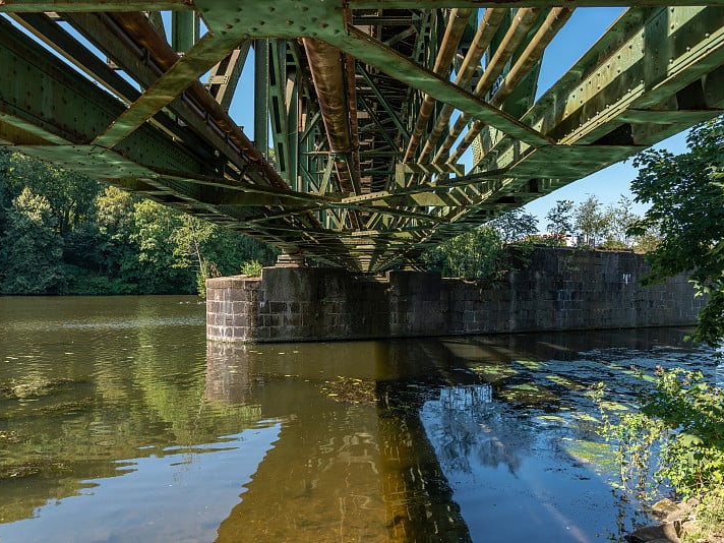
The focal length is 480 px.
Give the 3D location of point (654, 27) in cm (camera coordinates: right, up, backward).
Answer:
(168, 140, -276)

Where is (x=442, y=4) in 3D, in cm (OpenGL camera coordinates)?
(37, 121, -218)

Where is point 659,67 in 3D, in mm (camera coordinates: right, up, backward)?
(1660, 1137, -2676)

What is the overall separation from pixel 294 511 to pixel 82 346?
17319 millimetres

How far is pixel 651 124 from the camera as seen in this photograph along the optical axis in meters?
3.53

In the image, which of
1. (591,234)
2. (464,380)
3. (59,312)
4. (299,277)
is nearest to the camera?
(464,380)

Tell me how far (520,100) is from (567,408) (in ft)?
31.3

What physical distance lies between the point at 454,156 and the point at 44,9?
5780mm

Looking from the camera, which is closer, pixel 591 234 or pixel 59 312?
pixel 59 312

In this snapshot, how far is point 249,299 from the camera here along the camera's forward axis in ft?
70.1

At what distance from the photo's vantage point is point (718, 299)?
22.5 feet

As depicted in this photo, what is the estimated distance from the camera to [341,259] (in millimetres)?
19995

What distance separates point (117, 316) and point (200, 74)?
3311 cm

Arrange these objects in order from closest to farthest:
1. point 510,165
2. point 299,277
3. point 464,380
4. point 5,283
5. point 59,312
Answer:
point 510,165, point 464,380, point 299,277, point 59,312, point 5,283

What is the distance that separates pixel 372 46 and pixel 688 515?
6.55m

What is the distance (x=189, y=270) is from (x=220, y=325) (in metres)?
42.9

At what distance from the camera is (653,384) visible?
45.3 ft

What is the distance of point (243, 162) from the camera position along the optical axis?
6854mm

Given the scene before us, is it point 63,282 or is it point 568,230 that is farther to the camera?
point 63,282

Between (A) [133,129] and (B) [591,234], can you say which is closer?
(A) [133,129]

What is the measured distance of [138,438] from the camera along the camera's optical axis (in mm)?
9203

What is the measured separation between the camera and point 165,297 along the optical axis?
54.6 meters

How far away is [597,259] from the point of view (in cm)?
2880
